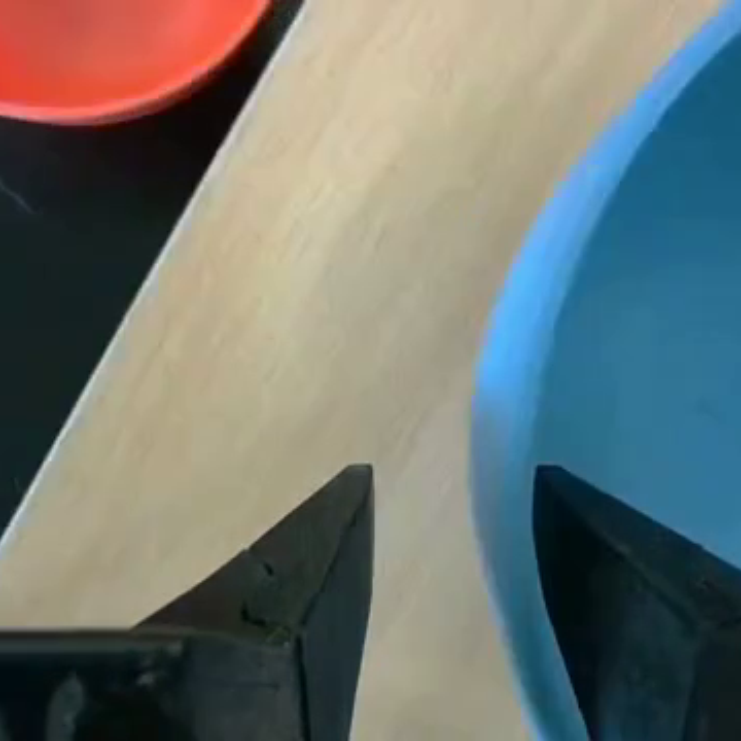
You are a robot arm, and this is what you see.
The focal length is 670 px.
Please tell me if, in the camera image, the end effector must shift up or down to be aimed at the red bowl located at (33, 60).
It's up.
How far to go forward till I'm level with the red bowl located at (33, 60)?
Around 16.5 cm forward.
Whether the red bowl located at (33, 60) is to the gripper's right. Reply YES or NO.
NO
